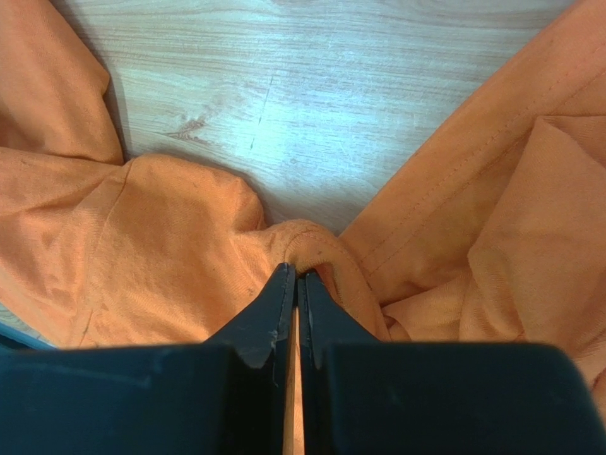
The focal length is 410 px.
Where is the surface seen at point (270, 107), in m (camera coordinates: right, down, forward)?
(-0.013, -0.047, 0.160)

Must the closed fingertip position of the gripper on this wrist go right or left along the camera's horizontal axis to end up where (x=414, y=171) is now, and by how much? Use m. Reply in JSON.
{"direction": "right", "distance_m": 0.041}

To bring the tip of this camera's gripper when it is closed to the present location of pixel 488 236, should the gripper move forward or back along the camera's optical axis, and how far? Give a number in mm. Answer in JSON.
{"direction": "back", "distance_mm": 22}

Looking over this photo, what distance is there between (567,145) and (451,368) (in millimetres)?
110

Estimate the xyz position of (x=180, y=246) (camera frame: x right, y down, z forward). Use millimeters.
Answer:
(-54, 8, 180)

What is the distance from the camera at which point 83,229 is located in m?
0.18

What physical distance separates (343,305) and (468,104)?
0.254 feet

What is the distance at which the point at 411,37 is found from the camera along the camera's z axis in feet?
0.43

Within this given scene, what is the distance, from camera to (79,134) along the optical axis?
7.15 inches

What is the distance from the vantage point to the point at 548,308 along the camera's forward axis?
0.12m

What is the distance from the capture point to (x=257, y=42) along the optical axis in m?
0.15

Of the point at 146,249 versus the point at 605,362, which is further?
the point at 146,249

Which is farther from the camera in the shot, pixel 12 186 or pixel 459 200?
pixel 12 186

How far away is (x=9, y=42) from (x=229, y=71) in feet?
0.33

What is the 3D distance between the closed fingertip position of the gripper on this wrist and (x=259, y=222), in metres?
0.04

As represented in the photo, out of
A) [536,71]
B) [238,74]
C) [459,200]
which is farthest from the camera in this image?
[238,74]

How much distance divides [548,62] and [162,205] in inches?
6.06

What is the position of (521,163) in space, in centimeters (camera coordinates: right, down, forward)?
(6.6, -1.9, 12.3)

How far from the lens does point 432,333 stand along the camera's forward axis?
150mm

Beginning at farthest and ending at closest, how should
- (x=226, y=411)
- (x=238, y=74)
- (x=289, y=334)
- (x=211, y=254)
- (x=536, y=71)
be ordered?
(x=211, y=254), (x=238, y=74), (x=536, y=71), (x=289, y=334), (x=226, y=411)

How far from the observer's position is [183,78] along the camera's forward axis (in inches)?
6.73

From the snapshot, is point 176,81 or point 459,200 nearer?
point 459,200

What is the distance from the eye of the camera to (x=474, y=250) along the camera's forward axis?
131 mm

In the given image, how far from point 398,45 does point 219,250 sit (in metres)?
0.11

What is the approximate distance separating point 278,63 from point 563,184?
10.3 cm

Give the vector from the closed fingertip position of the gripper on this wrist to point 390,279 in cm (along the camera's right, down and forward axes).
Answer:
(3.5, 0.3, 0.6)

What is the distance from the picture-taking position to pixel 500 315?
128 mm
